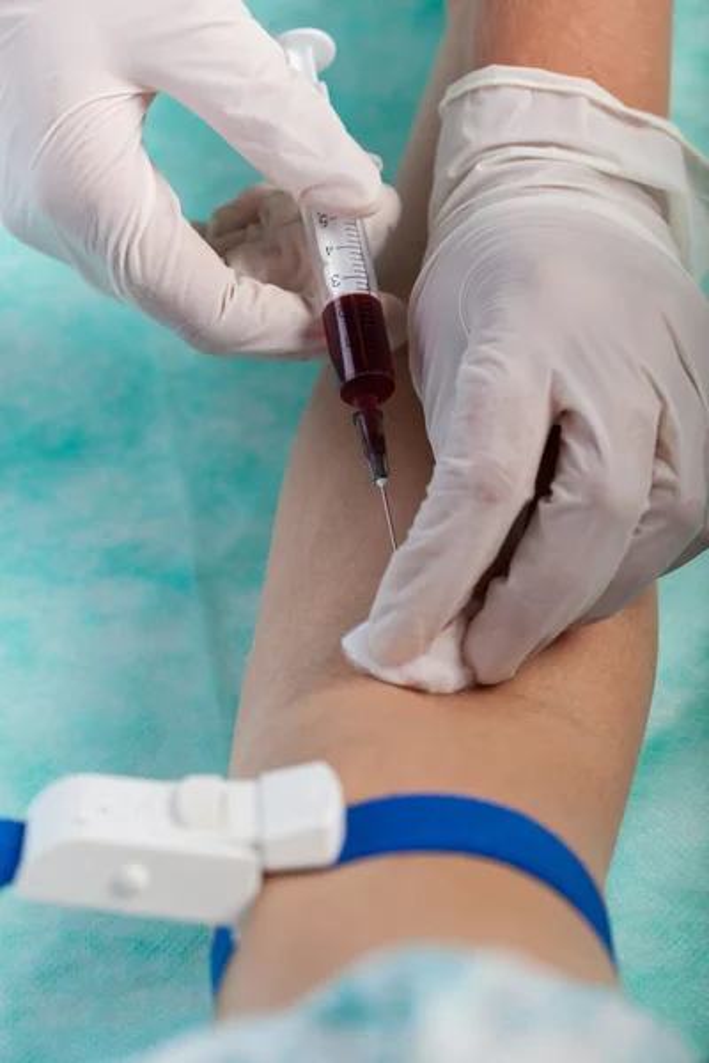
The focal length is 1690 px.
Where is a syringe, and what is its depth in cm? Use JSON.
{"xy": [350, 294], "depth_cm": 40.3}
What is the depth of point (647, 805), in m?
0.422
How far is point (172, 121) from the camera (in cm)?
54.7
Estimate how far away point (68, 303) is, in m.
0.511
